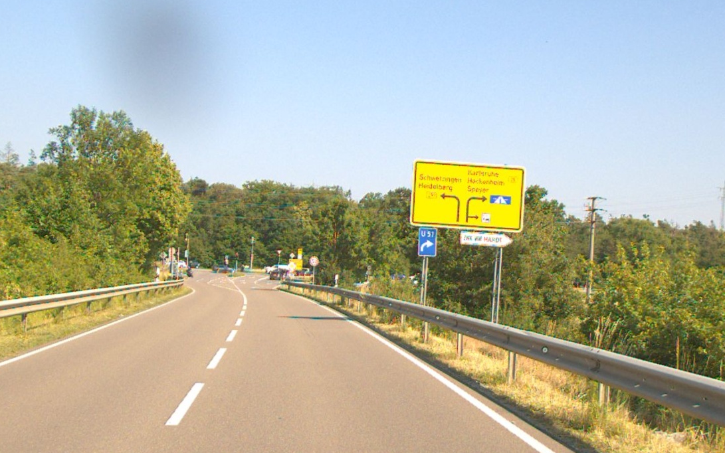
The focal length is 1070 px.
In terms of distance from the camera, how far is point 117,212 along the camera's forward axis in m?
56.1

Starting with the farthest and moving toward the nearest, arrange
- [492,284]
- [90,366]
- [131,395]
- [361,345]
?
1. [492,284]
2. [361,345]
3. [90,366]
4. [131,395]

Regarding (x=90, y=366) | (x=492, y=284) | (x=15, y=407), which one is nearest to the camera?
(x=15, y=407)

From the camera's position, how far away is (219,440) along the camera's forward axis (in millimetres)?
9392

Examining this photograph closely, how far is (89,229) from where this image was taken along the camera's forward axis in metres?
45.3

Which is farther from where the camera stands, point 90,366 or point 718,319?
point 718,319

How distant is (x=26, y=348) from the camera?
19509 millimetres

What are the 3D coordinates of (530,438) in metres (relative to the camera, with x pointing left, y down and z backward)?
(-1.51, 1.81, -9.61)

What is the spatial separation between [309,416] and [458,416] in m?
1.54

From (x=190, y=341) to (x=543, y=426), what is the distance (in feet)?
41.6

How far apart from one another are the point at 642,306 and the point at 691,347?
1.91 metres

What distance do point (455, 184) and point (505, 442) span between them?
69.5 ft

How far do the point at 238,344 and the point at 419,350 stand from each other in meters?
3.68

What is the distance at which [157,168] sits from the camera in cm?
7130

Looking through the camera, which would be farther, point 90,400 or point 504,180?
point 504,180

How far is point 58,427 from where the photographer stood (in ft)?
33.1

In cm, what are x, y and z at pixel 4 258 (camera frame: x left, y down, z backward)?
(1086, 94, -3253)

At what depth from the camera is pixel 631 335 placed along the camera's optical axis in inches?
895

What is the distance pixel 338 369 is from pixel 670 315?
6.72m

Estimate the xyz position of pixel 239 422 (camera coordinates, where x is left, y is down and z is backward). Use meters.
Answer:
(1.21, 1.84, -10.52)

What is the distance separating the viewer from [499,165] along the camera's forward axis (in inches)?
1199

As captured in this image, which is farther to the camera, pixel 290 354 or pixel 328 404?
pixel 290 354

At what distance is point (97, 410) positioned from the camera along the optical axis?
1126 centimetres
